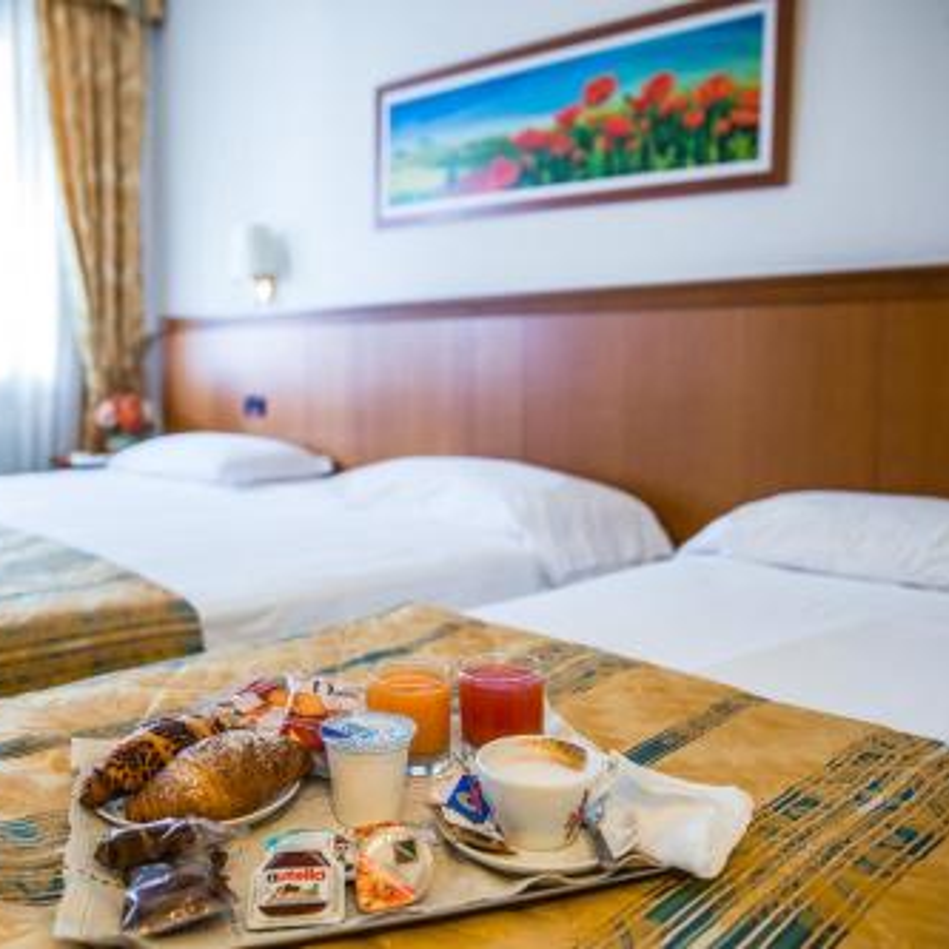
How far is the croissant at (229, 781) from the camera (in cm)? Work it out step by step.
Edges: (125, 812), (308, 752)
Physical size ≈ 15.8 cm
Apparent size = sqrt((308 - 125)^2 + (812 - 752)^2) = 193 px
Focal length ≈ 970 px
Distance = focal length * physical size / apparent size = 970 * 15.8 / 193 = 79.4 cm
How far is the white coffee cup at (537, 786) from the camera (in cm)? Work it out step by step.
Edges: (475, 772), (599, 772)
Physical size ≈ 9.5 cm
Apparent size = 599 - 475 = 124 px
Distance = focal length * physical size / apparent size = 970 * 9.5 / 124 = 74.3 cm
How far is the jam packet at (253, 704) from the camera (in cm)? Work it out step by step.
Edges: (216, 706), (290, 701)
Physical size ≈ 7.2 cm
Apparent size = sqrt((290 - 216)^2 + (706 - 701)^2) = 74 px
Distance = focal length * physical size / apparent size = 970 * 7.2 / 74 = 94.4 cm
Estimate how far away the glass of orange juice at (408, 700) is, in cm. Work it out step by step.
Edges: (415, 663), (415, 773)
Physical size ≈ 10.6 cm
Apparent size = 773 - 663 = 110 px
Distance = focal length * physical size / apparent size = 970 * 10.6 / 110 = 93.5 cm
